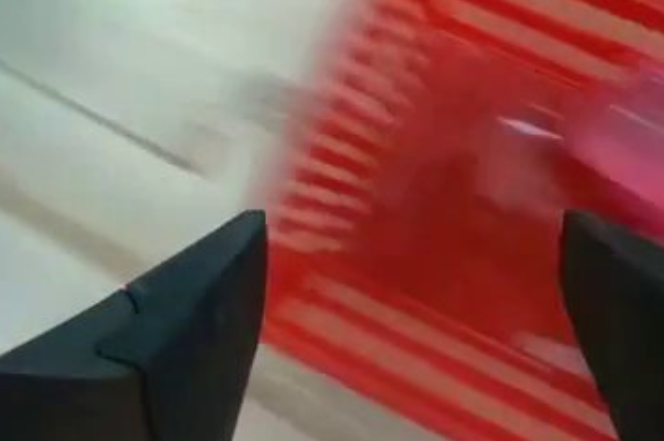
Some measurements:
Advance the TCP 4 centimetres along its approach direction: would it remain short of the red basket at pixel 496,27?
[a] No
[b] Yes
b
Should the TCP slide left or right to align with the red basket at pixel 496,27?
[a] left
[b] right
b
